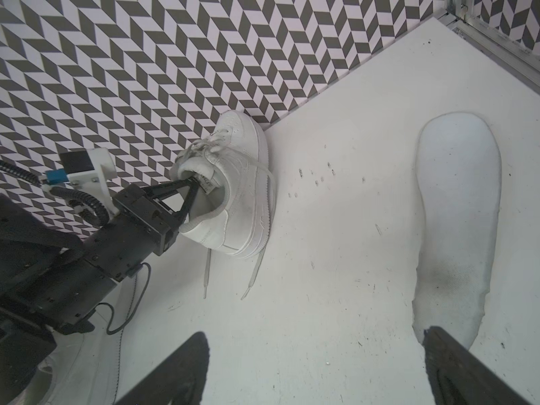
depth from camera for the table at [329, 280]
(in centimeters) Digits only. 26.7
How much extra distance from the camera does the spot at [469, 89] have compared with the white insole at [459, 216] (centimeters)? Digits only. 6.0
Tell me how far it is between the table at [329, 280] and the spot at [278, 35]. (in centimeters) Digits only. 39.0
